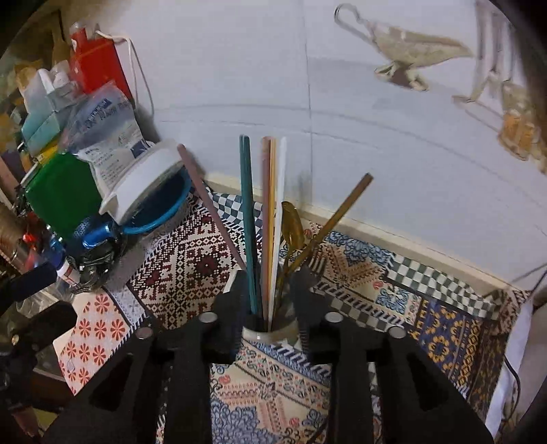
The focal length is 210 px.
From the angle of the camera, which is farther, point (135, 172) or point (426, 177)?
point (135, 172)

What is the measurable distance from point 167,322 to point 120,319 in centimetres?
10.4

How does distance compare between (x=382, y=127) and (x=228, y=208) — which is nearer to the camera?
(x=382, y=127)

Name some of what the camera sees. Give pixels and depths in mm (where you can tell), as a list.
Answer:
- mauve chopstick (210, 205)
- white cup (270, 333)
- gold stick (337, 213): 162 mm

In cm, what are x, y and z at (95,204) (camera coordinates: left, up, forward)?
(36.4, 4.4, 33.6)

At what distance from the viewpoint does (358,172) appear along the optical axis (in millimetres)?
239

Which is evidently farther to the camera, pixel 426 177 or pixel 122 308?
pixel 122 308

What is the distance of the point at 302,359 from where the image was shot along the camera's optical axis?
22.1 cm

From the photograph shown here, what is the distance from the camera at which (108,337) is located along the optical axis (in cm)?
24.8

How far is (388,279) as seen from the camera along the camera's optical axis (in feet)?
0.886

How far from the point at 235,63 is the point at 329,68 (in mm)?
122

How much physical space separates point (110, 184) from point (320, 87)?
34.7 centimetres

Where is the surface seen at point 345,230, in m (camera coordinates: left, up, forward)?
(-0.118, -0.007, 0.305)

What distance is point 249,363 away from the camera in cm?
22.5

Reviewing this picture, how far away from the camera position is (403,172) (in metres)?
0.202

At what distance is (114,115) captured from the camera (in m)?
0.273

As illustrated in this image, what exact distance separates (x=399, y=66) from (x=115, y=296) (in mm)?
525

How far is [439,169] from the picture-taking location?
0.170 m
